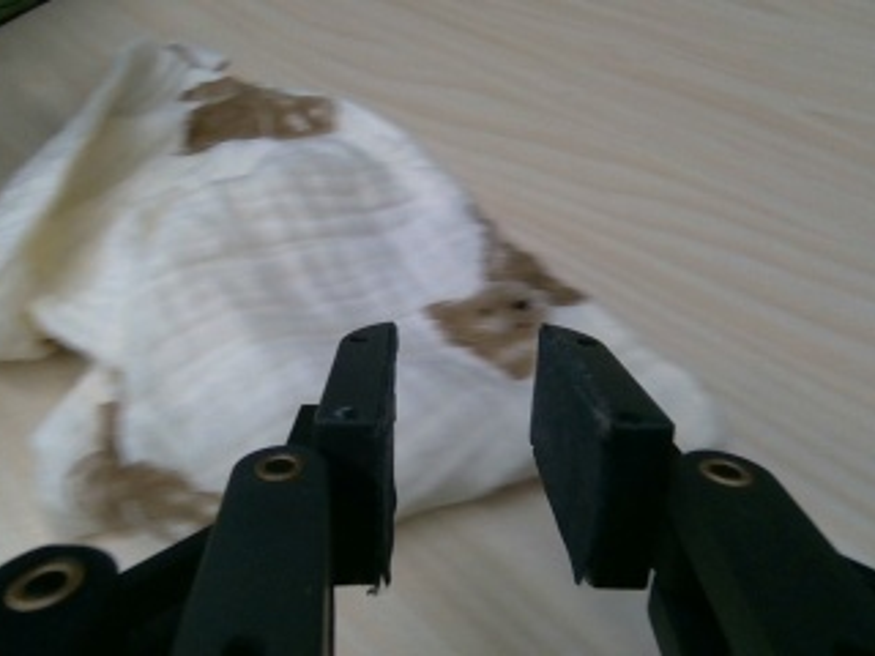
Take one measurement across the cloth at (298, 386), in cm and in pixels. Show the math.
True span ≈ 14.1 cm
Endpoints: (181, 524), (463, 193)
Apparent span = √((463 − 181)² + (524 − 193)²) = 435 px
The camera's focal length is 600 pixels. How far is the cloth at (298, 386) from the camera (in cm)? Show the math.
Depth = focal length × true span ÷ apparent span = 600 × 14.1 ÷ 435 = 19.4 cm
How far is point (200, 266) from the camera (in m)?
0.168
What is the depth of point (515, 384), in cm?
17.1
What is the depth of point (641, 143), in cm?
21.8
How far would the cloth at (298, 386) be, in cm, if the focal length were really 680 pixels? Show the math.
Depth = focal length × true span ÷ apparent span = 680 × 14.1 ÷ 435 = 22.0 cm
